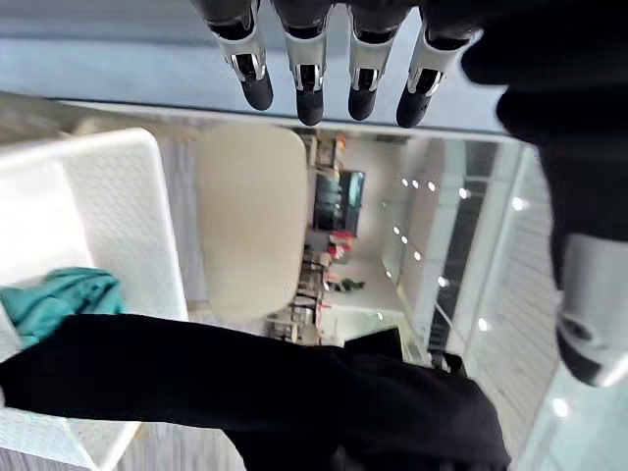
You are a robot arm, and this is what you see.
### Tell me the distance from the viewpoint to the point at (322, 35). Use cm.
Close to 10.5 cm.

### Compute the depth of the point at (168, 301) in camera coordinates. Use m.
Looks like 0.437 m.

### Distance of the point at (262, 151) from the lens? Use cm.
Roughly 48.6 cm from the viewpoint.

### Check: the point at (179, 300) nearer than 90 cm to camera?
Yes

